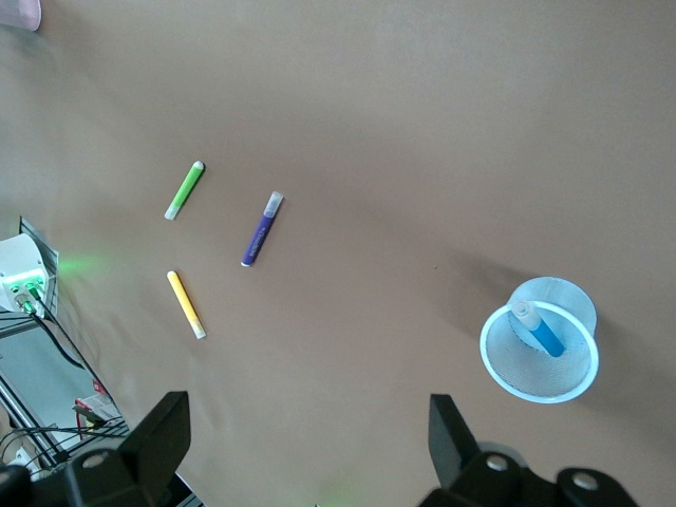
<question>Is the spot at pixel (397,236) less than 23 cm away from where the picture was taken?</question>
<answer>No.</answer>
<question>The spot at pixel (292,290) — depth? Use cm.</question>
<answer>59.3</answer>
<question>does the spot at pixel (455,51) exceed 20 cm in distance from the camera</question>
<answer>Yes.</answer>
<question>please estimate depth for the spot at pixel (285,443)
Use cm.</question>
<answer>67.4</answer>
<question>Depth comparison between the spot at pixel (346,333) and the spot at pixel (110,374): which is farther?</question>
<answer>spot at pixel (110,374)</answer>
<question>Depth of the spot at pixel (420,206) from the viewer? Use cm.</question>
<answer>45.4</answer>
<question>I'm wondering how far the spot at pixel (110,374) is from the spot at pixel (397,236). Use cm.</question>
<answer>84.1</answer>
